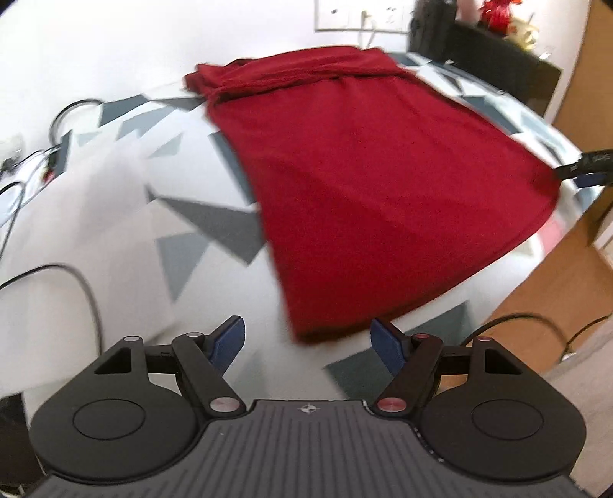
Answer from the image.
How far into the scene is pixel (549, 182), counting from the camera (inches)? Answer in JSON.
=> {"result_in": 11}
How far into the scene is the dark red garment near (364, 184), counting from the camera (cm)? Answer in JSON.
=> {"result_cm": 25}
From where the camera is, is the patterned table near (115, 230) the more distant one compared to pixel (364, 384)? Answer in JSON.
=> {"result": true}
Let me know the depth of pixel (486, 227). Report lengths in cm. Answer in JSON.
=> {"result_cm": 23}
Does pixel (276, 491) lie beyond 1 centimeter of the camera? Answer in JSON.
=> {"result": true}
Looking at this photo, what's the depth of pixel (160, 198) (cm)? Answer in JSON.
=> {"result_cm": 24}
